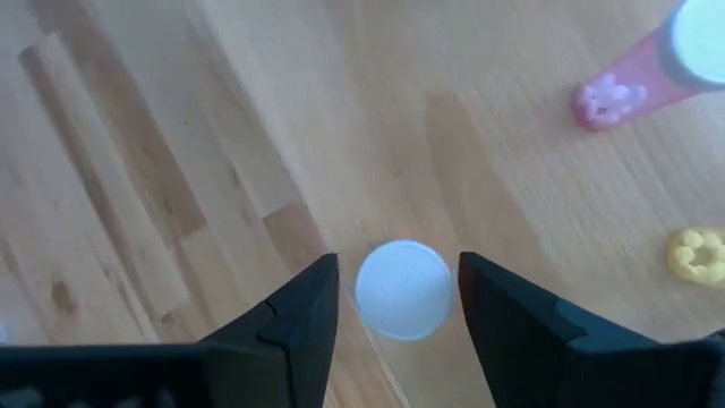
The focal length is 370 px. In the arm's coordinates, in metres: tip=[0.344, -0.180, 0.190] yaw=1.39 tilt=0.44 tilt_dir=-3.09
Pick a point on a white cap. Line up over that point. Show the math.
White cap: at (403, 288)
Spot straight below the gripper: (406, 267)
Error right in the image ≈ 0.000 m
Error up in the image ≈ -0.004 m
Image right, in the arm's axes = (cos(yaw), sin(yaw)) = (cos(1.39), sin(1.39)) = (0.180, 0.984)
Image up, in the arm's axes = (-sin(yaw), cos(yaw)) = (-0.984, 0.180)
Move = error right × image right + error up × image up = 0.000 × (0.180, 0.984) + (-0.004) × (-0.984, 0.180) = (0.004, -0.001) m
Goal = tip + move = (0.344, -0.180) + (0.004, -0.001) = (0.348, -0.181) m
Length of the move = √(0.004² + (-0.001)²) = 0.004 m
Lined up already (within 0.02 m)? 0.004 < 0.02, so yes
